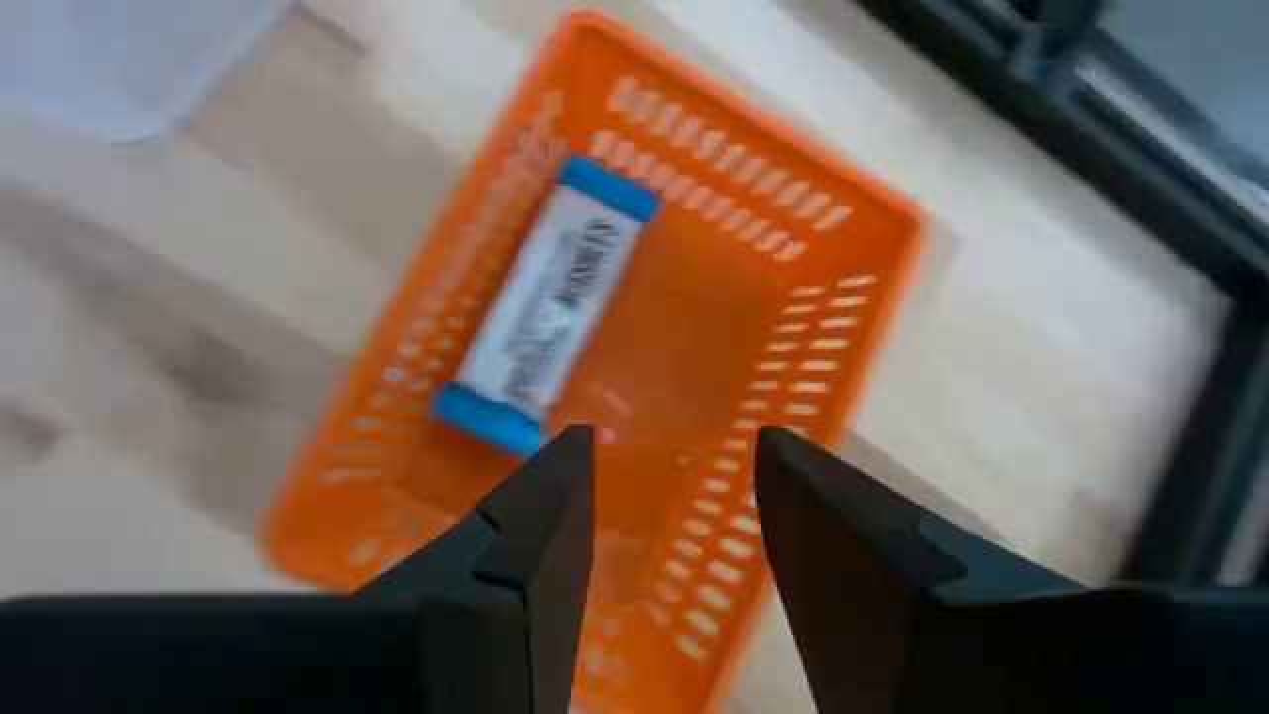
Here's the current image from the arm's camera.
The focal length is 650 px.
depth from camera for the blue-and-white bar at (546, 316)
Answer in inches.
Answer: about 7.7 in
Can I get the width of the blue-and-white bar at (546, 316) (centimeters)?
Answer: about 3.0 cm
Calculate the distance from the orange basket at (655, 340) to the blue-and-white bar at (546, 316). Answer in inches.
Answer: about 1.5 in
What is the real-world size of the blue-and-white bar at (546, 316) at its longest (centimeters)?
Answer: about 9.2 cm
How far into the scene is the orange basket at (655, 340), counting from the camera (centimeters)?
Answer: about 21.4 cm
